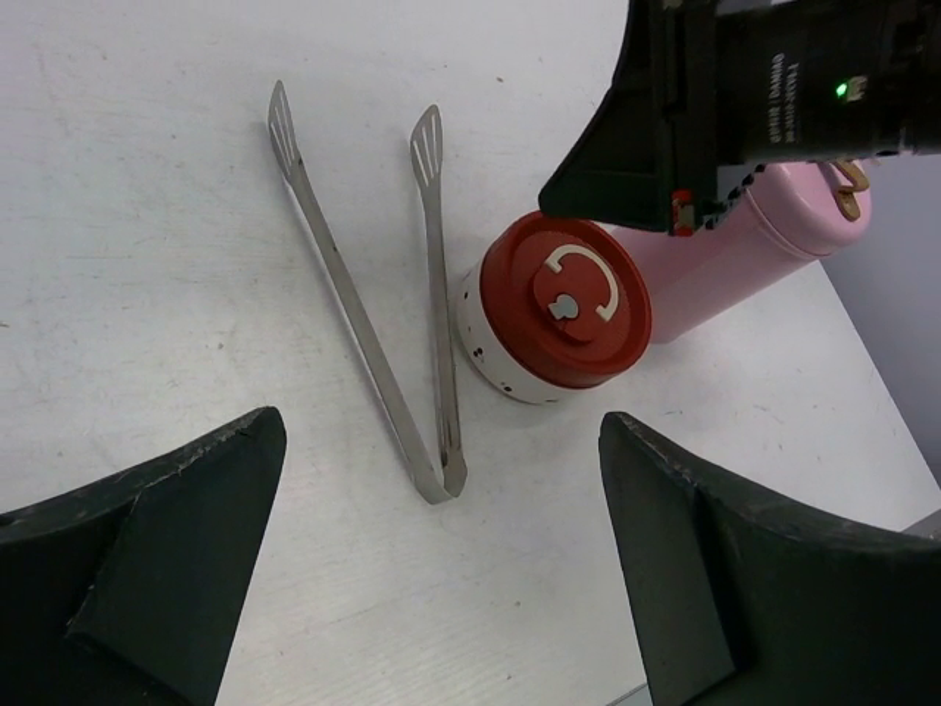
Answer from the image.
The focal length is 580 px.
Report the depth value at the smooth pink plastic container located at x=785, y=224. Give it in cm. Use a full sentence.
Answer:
From where the picture was taken, the smooth pink plastic container located at x=785, y=224 is about 34.4 cm away.
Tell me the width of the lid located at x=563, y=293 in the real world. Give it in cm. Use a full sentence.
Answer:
Edge to edge, the lid located at x=563, y=293 spans 11.1 cm.
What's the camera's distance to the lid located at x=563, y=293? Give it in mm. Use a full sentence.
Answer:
The lid located at x=563, y=293 has a depth from the camera of 353 mm.
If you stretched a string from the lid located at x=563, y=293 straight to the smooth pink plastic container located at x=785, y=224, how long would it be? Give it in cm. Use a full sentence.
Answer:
A string stretched from the lid located at x=563, y=293 to the smooth pink plastic container located at x=785, y=224 would measure 13.9 cm.
